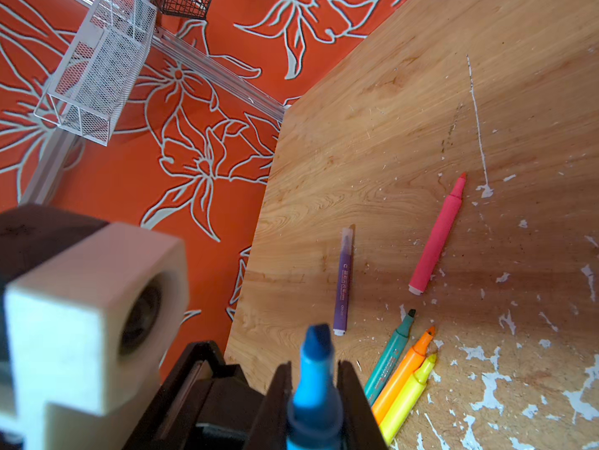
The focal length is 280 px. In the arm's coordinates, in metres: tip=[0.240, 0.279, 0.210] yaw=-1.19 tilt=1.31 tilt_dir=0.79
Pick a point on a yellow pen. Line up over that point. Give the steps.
Yellow pen: pixel (412, 390)
Where the gripper would land: (311, 376)
Gap right in the image ≈ -0.099 m (measured parallel to the ground, though from here the point appears right of the landing spot)
Gap up in the image ≈ 0.013 m (measured parallel to the ground, though from here the point appears below the landing spot)
Image right, in the arm's axes = (cos(yaw), sin(yaw)) = (cos(-1.19), sin(-1.19)) = (0.372, -0.928)
Image up, in the arm's axes = (-sin(yaw), cos(yaw)) = (0.928, 0.372)
Move = gap right × image right + gap up × image up = -0.099 × (0.372, -0.928) + 0.013 × (0.928, 0.372) = (-0.025, 0.097) m
Goal = tip + move = (0.240, 0.279) + (-0.025, 0.097) = (0.215, 0.376) m
Distance to move = √((-0.025)² + 0.097²) = 0.100 m
Lined up before the move (within 0.02 m)? 0.100 ≥ 0.02, so no
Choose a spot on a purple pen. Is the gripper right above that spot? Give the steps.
Purple pen: pixel (344, 261)
Where the gripper would land: (311, 376)
Gap right in the image ≈ -0.174 m (measured parallel to the ground, though from here the point appears right of the landing spot)
Gap up in the image ≈ 0.163 m
Image right, in the arm's axes = (cos(yaw), sin(yaw)) = (cos(-1.19), sin(-1.19)) = (0.372, -0.928)
Image up, in the arm's axes = (-sin(yaw), cos(yaw)) = (0.928, 0.372)
Move = gap right × image right + gap up × image up = -0.174 × (0.372, -0.928) + 0.163 × (0.928, 0.372) = (0.087, 0.222) m
Goal = tip + move = (0.240, 0.279) + (0.087, 0.222) = (0.327, 0.501) m
Distance to move = √(0.087² + 0.222²) = 0.238 m
Lined up (within 0.02 m)? 0.238 ≥ 0.02, so no
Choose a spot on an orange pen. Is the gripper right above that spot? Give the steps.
Orange pen: pixel (414, 357)
Where the gripper would land: (311, 376)
Gap right in the image ≈ -0.091 m (measured parallel to the ground, though from here the point appears right of the landing spot)
Gap up in the image ≈ 0.036 m
Image right, in the arm's axes = (cos(yaw), sin(yaw)) = (cos(-1.19), sin(-1.19)) = (0.372, -0.928)
Image up, in the arm's axes = (-sin(yaw), cos(yaw)) = (0.928, 0.372)
Move = gap right × image right + gap up × image up = -0.091 × (0.372, -0.928) + 0.036 × (0.928, 0.372) = (0.000, 0.098) m
Goal = tip + move = (0.240, 0.279) + (0.000, 0.098) = (0.240, 0.377) m
Distance to move = √(0.000² + 0.098²) = 0.098 m
Lined up (within 0.02 m)? 0.098 ≥ 0.02, so no
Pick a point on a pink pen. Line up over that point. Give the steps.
Pink pen: pixel (440, 231)
Where the gripper would land: (311, 376)
Gap right in the image ≈ -0.034 m (measured parallel to the ground, though from here the point appears right of the landing spot)
Gap up in the image ≈ 0.135 m
Image right, in the arm's axes = (cos(yaw), sin(yaw)) = (cos(-1.19), sin(-1.19)) = (0.372, -0.928)
Image up, in the arm's axes = (-sin(yaw), cos(yaw)) = (0.928, 0.372)
Move = gap right × image right + gap up × image up = -0.034 × (0.372, -0.928) + 0.135 × (0.928, 0.372) = (0.113, 0.082) m
Goal = tip + move = (0.240, 0.279) + (0.113, 0.082) = (0.353, 0.361) m
Distance to move = √(0.113² + 0.082²) = 0.140 m
Lined up before the move (within 0.02 m)? 0.140 ≥ 0.02, so no
